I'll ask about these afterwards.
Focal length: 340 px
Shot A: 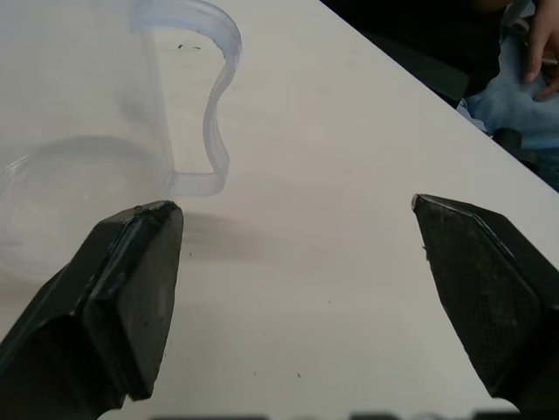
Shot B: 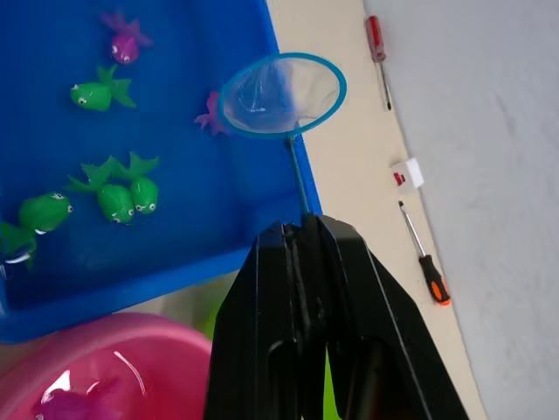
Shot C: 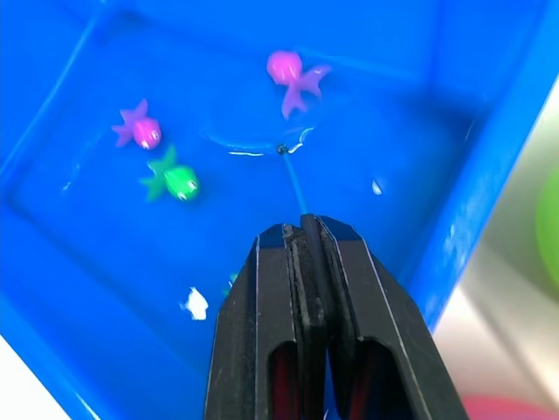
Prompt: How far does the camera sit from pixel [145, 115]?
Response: ~20.4 cm

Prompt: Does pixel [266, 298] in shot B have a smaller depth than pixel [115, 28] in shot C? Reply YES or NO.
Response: YES

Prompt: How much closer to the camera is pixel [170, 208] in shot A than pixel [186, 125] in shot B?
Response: 18.2 cm

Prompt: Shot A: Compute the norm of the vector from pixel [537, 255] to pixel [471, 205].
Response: ~1.9 cm

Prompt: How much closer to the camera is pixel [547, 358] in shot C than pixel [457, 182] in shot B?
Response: 39.5 cm

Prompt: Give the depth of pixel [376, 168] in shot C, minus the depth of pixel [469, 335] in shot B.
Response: -42.4 cm

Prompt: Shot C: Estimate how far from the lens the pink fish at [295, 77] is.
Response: ~17.3 cm

